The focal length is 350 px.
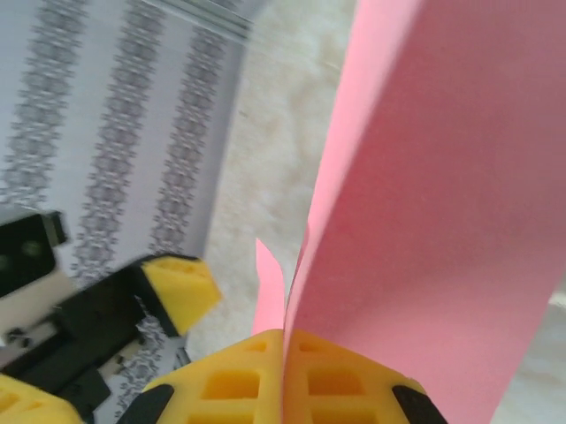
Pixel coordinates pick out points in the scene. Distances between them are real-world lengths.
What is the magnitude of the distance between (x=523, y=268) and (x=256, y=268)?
34.0 centimetres

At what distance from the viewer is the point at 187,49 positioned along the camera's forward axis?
28.34 inches

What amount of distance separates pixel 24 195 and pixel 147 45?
1.203 ft

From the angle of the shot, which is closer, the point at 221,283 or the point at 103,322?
the point at 103,322

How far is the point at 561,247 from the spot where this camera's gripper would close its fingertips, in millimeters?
159

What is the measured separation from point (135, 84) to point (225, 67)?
191mm

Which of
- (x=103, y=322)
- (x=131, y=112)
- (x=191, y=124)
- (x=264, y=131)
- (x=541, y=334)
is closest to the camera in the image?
(x=541, y=334)

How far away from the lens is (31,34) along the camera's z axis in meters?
0.605

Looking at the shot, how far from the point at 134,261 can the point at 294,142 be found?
27.5 centimetres

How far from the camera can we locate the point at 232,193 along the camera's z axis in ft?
2.053

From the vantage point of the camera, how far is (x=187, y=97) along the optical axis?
72.5cm

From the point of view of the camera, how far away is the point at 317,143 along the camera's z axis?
0.398 m

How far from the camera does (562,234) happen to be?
171 millimetres

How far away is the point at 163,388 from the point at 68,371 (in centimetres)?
18.1

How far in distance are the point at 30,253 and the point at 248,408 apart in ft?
0.616

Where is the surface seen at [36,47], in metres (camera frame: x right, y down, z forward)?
(-0.437, -0.299, 0.609)

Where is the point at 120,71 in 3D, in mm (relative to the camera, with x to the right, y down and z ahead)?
(-316, -281, 669)

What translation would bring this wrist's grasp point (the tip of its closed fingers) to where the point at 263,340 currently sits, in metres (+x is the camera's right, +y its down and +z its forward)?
(-0.005, -0.006, -0.011)

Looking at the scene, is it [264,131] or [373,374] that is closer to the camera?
[373,374]

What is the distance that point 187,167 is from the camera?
731mm

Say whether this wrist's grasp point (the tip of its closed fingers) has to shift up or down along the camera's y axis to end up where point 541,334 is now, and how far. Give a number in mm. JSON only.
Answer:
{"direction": "down", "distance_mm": 23}

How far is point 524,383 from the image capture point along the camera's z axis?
6.78 inches

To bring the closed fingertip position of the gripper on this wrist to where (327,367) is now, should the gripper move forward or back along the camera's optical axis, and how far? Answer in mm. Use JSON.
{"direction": "back", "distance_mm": 23}

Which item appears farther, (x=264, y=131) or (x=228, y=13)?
(x=228, y=13)

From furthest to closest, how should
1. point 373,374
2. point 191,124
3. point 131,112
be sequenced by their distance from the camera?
1. point 191,124
2. point 131,112
3. point 373,374

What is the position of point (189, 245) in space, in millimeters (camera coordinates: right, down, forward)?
(-199, 62, 739)

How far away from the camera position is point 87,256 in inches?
25.98
